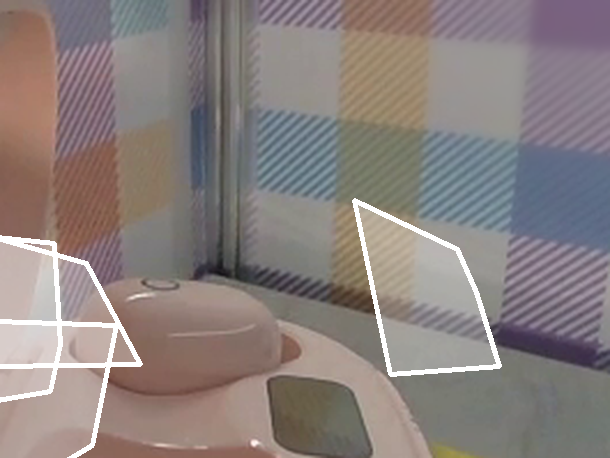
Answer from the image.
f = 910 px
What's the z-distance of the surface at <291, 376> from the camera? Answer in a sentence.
The camera's distance to the surface at <291, 376> comes out to 4 inches.

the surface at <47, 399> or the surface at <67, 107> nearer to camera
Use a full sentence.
Between the surface at <47, 399> and the surface at <67, 107>, the one that comes first in depth is the surface at <47, 399>.

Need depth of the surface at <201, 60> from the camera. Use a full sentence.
The surface at <201, 60> lies at roughly 36 inches from the camera.

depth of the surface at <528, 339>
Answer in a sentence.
The camera's distance to the surface at <528, 339> comes out to 35 inches.

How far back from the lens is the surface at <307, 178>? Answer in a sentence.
The camera's distance to the surface at <307, 178> comes out to 37 inches.

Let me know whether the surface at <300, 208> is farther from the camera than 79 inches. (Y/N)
N.

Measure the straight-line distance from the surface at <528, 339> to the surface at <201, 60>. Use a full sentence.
Between the surface at <528, 339> and the surface at <201, 60>, the distance is 16 inches.

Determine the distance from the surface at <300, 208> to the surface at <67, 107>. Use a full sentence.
The distance of the surface at <300, 208> from the surface at <67, 107> is about 12 inches.

